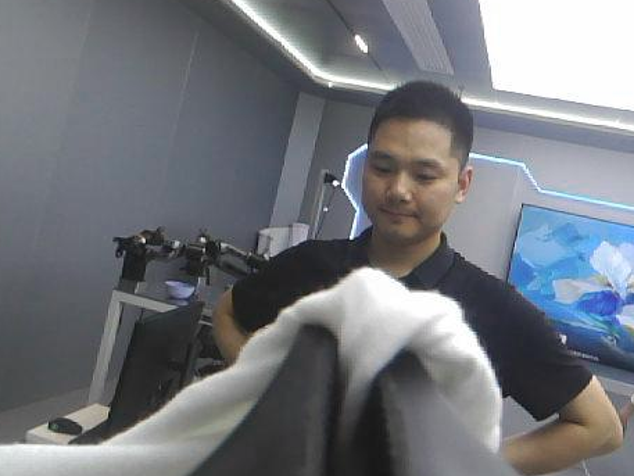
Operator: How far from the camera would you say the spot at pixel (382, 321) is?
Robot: 0.106 meters.
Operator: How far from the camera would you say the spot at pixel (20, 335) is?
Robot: 3.813 meters.
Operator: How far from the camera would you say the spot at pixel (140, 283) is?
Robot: 3.518 meters.
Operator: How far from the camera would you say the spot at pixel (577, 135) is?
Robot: 5.434 meters.
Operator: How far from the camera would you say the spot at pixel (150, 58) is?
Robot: 4.317 meters.
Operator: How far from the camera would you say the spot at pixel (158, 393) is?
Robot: 2.732 meters.
